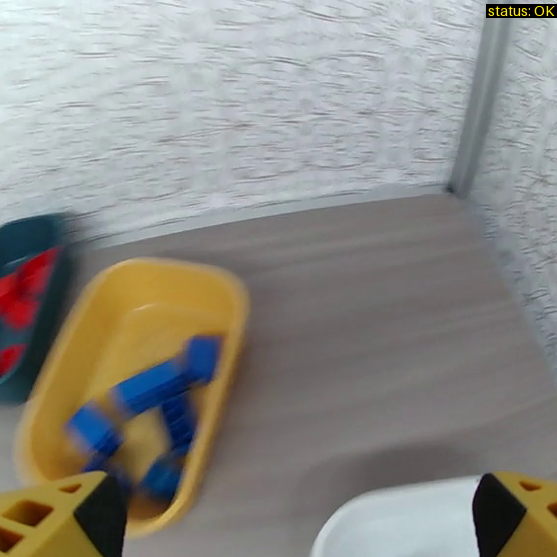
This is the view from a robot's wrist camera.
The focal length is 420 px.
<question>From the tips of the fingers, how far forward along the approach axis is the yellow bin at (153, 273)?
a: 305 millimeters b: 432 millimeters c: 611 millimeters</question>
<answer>a</answer>
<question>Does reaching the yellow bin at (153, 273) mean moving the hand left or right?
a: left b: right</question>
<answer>a</answer>
